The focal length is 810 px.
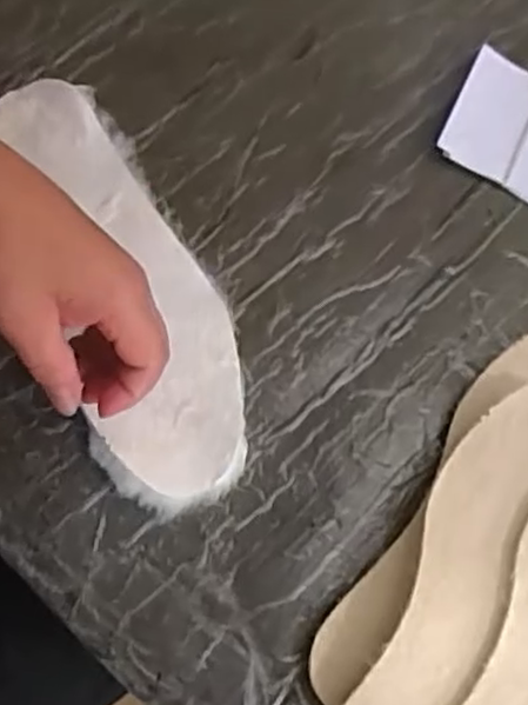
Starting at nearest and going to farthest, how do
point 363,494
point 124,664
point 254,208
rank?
point 124,664, point 363,494, point 254,208

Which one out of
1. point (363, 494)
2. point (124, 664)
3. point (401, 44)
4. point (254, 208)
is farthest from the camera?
point (401, 44)

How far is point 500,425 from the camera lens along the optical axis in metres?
0.461

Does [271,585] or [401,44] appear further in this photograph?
[401,44]

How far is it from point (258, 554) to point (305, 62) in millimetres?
330

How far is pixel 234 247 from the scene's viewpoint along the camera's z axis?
0.511 meters

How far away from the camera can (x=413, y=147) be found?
0.551 m

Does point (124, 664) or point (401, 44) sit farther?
point (401, 44)

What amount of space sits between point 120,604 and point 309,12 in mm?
411

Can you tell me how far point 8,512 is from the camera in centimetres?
43.7

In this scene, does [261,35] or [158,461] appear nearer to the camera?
[158,461]

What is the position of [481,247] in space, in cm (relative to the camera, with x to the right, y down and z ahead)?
(14.1, -6.7, 53.8)

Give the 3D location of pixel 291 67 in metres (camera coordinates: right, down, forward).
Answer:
(0.018, -0.191, 0.560)

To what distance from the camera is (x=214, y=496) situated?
1.483ft

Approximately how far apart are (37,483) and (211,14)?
0.336 metres

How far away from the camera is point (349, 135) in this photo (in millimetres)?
548

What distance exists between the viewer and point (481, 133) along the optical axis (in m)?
0.551

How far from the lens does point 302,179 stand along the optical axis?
53.7cm

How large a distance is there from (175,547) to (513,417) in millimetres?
203

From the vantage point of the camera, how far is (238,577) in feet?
1.457

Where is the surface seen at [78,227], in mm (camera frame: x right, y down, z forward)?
(-85, -56, 371)

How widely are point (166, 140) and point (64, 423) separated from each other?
19.9 centimetres

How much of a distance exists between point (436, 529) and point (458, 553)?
1.7cm
